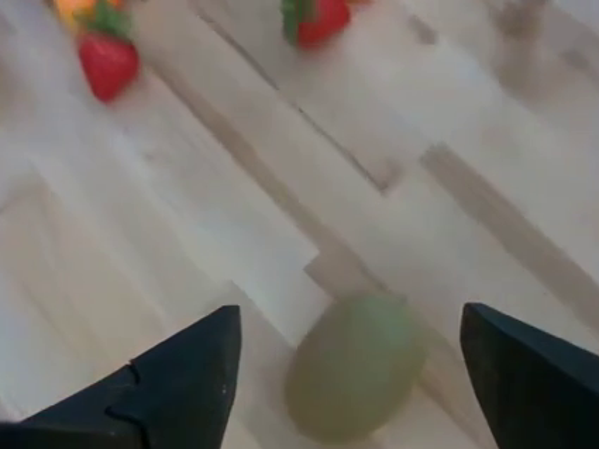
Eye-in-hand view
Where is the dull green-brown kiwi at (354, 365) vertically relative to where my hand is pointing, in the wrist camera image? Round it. Approximately 2 inches down.
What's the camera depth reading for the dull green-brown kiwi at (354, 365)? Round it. About 7 inches from the camera.
